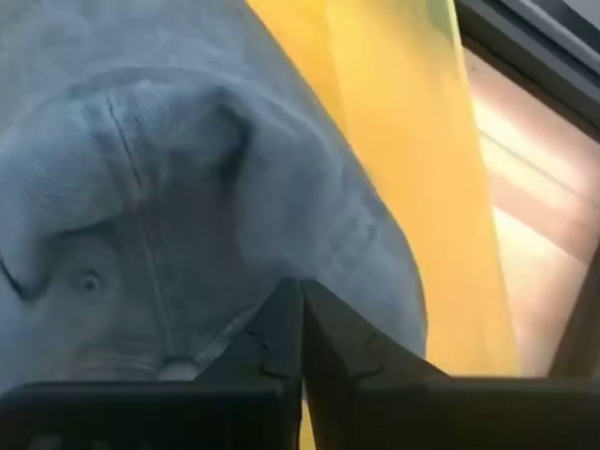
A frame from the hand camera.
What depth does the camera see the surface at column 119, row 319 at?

10.2 centimetres

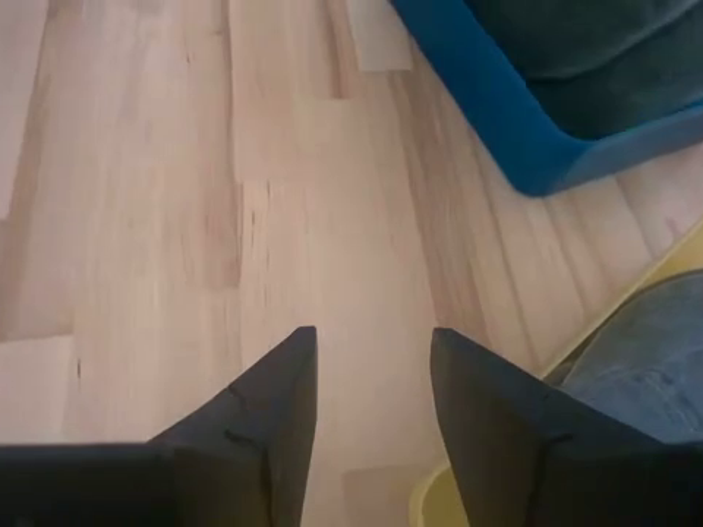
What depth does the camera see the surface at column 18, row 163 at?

29.7 centimetres

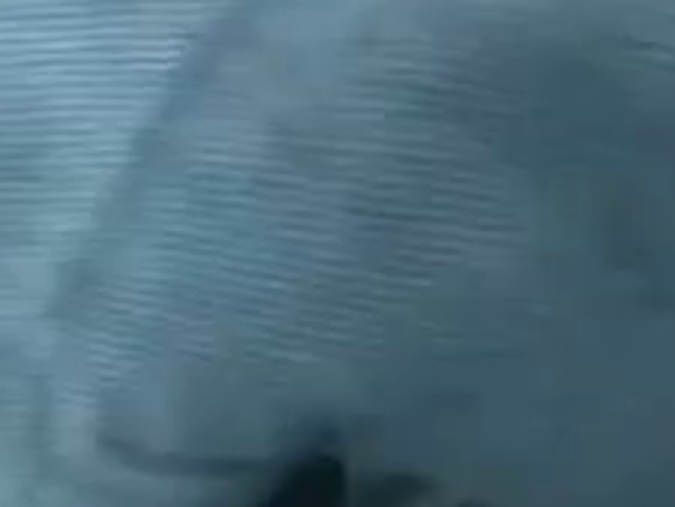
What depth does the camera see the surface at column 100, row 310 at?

9.3 centimetres

